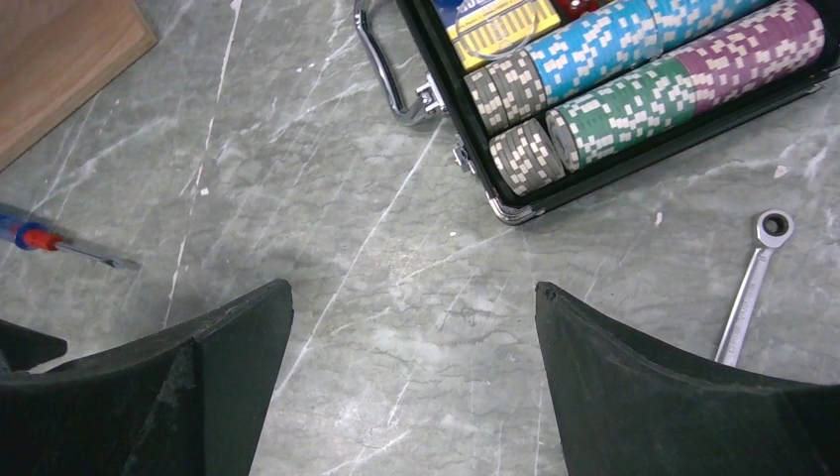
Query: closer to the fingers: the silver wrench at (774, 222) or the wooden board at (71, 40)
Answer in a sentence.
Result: The closer one is the silver wrench.
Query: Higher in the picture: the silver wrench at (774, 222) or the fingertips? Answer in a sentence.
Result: In the picture, the silver wrench at (774, 222) appears higher than the fingertips.
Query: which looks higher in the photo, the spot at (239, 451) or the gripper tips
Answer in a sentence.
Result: The gripper tips are higher in the photo.
